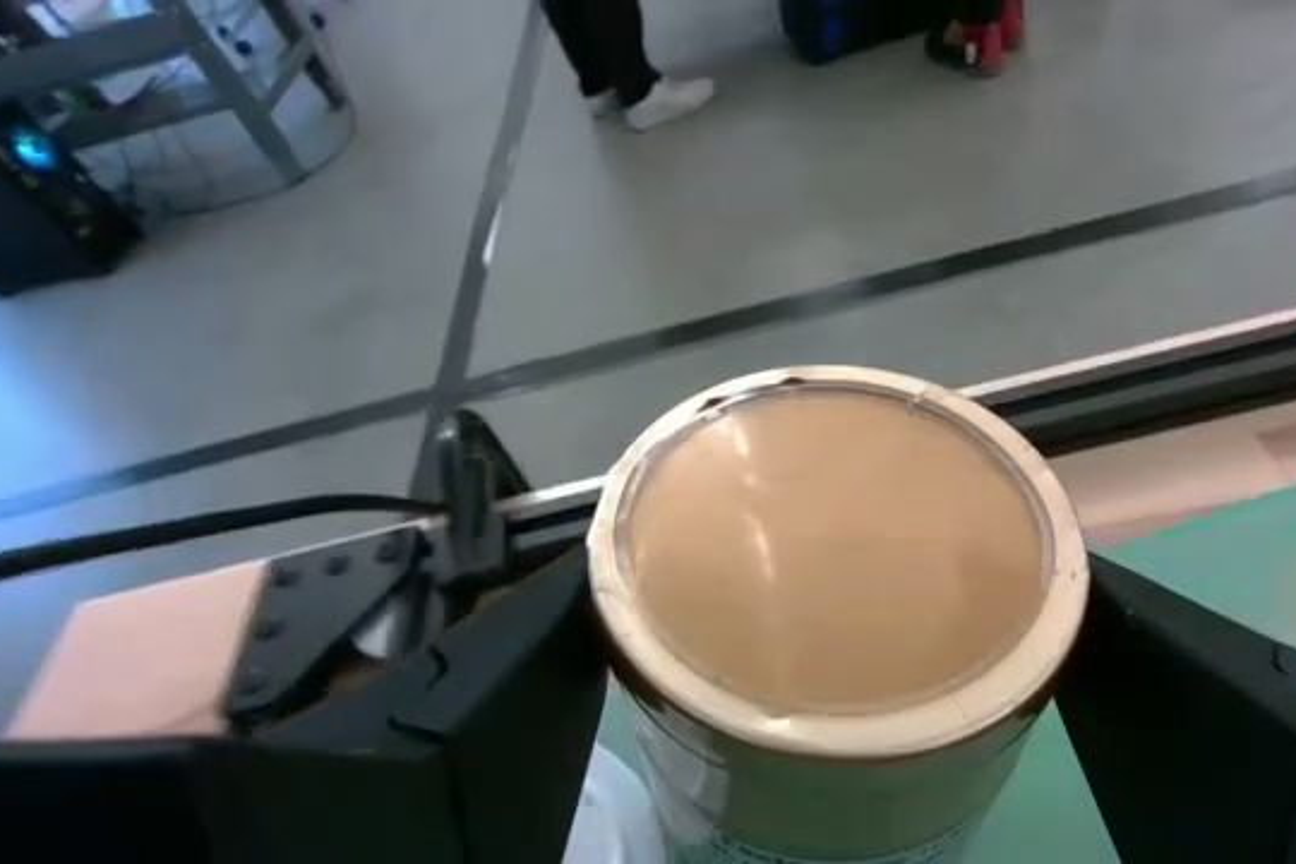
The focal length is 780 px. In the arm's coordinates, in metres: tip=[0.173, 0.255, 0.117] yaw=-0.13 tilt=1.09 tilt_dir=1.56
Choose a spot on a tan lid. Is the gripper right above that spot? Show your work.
Tan lid: pixel (819, 558)
Where the gripper would land: (830, 575)
Gap right in the picture ~ 0.001 m
Gap up in the picture ~ -0.009 m, after correcting for the viewing angle (in raw pixels, the point is above the landing spot)
Picture right, in the arm's axes = (cos(yaw), sin(yaw)) = (cos(-0.13), sin(-0.13)) = (0.992, -0.130)
Picture up, in the arm's axes = (-sin(yaw), cos(yaw)) = (0.130, 0.992)
Move = gap right * picture right + gap up * picture up = 0.001 * (0.992, -0.130) + (-0.009) * (0.130, 0.992) = (0.000, -0.009) m
New position = tip + move = (0.173, 0.255) + (0.000, -0.009) = (0.173, 0.246) m
Distance to move = sqrt(0.000**2 + (-0.009)**2) = 0.009 m
Lined up (within 0.02 m)? 0.009 < 0.02, so yes
